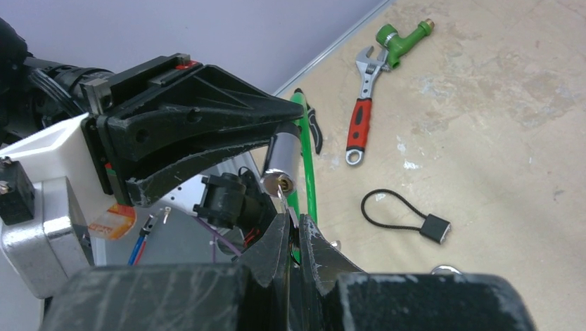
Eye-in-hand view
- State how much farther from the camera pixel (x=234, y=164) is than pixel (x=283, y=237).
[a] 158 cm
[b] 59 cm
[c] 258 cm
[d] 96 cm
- b
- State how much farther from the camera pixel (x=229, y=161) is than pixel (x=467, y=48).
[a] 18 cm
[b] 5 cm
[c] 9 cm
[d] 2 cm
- a
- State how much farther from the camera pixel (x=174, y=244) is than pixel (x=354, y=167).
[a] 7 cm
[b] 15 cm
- b
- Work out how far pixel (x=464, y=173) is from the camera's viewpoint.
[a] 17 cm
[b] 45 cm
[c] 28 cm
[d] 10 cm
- b
